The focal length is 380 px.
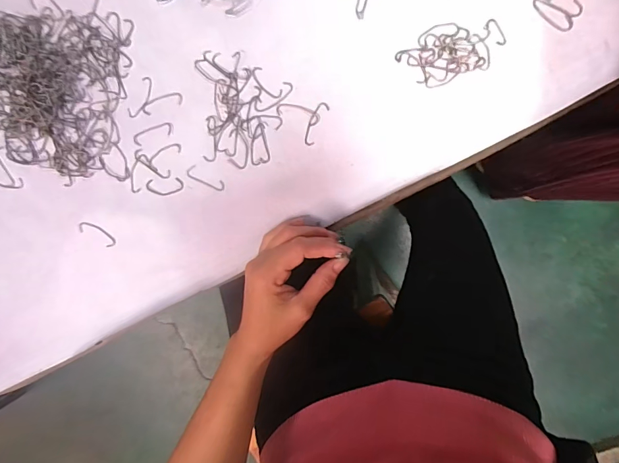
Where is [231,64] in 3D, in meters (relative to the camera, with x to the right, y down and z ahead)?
(-0.073, -0.157, 0.358)

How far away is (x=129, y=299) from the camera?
392mm

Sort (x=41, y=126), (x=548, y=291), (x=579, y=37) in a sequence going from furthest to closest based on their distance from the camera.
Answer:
1. (x=548, y=291)
2. (x=41, y=126)
3. (x=579, y=37)

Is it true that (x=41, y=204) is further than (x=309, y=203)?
Yes

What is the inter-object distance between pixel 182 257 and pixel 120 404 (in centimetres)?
122.6

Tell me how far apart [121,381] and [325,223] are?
1.25 m

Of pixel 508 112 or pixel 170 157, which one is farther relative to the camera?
pixel 170 157

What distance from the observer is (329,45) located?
1.148 feet

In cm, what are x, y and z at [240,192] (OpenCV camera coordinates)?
(-6.7, -3.8, 37.1)

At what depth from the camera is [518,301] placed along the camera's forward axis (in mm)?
1102

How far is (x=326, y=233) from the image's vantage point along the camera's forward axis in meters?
0.35

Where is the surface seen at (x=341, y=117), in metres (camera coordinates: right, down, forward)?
(0.029, -0.105, 0.351)

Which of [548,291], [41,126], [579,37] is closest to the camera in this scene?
[579,37]

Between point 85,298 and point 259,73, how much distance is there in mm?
288

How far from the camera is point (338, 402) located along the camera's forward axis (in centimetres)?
36.6

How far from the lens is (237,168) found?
369 millimetres

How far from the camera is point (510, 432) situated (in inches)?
13.15

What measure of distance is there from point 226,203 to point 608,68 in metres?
0.35

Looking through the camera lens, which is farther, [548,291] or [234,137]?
[548,291]

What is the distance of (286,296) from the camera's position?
0.33m

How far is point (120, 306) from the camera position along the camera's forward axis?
0.39 metres

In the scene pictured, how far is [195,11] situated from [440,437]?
440mm

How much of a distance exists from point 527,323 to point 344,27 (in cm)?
105.3
